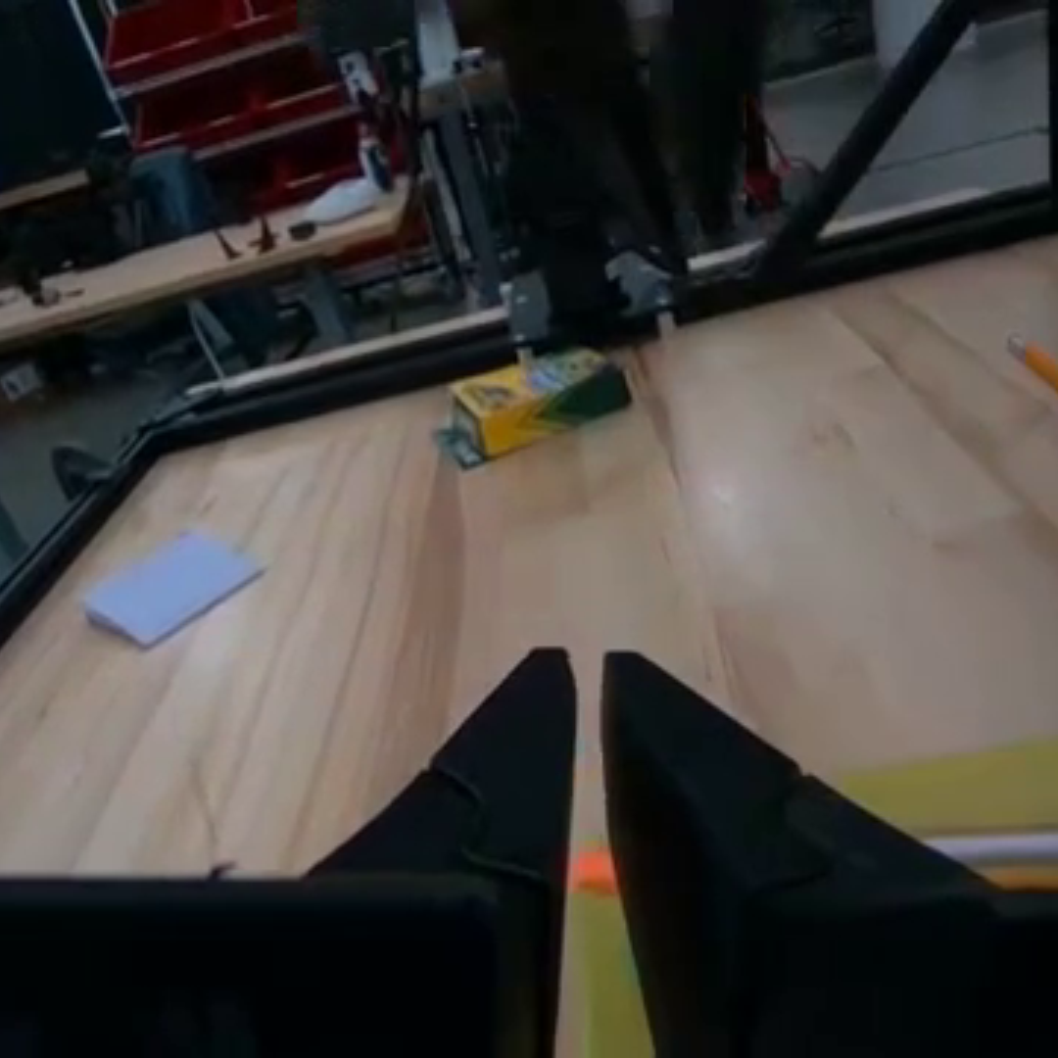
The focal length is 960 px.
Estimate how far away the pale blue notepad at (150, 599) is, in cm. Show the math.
Actual span ≈ 8.2 cm
Edge pixels: (105, 625), (232, 553)
Apparent span = sqrt((232 - 105)^2 + (625 - 553)^2) = 146 px
Depth = focal length * actual span / apparent span = 960 * 8.2 / 146 = 53.9 cm
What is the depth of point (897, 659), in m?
0.336
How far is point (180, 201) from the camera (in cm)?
323.4
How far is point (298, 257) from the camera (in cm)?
221.7
